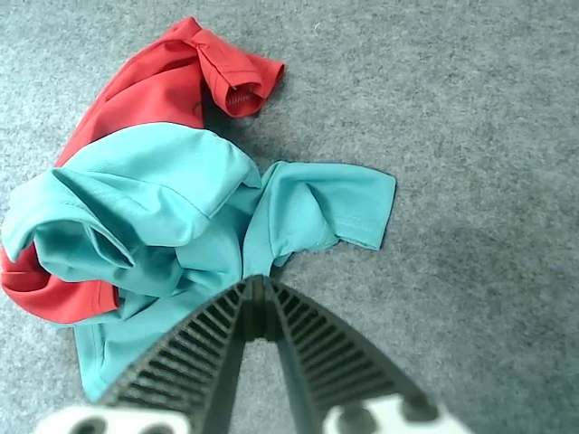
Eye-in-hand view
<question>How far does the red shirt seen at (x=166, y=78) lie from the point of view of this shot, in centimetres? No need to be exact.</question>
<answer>Around 28 cm.</answer>
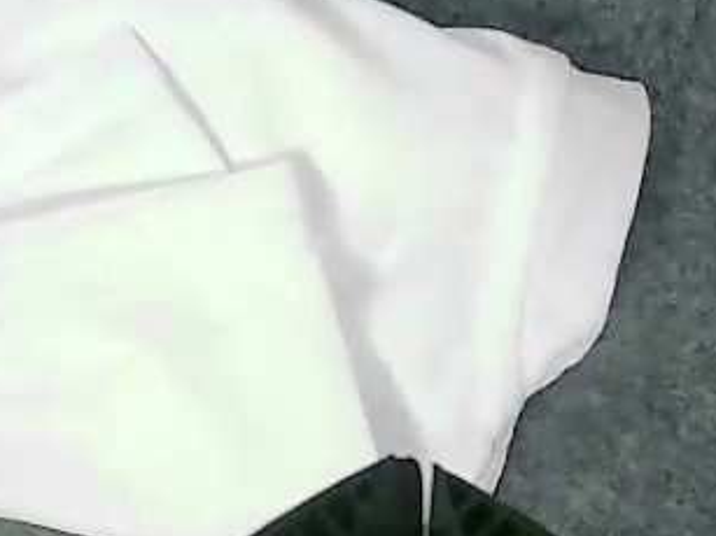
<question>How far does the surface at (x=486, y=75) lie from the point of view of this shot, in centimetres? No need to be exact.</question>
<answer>Around 22 cm.</answer>
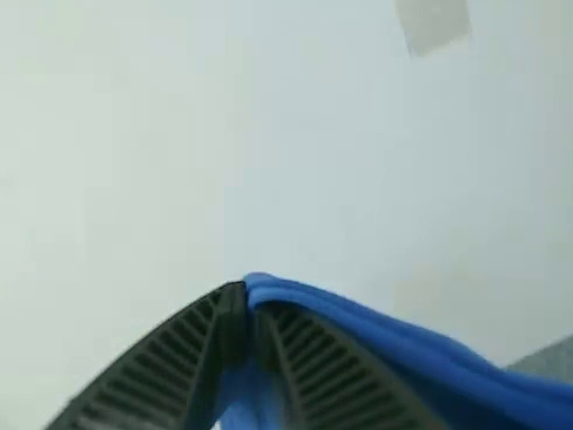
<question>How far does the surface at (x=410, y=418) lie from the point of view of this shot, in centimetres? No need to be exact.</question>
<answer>Around 9 cm.</answer>
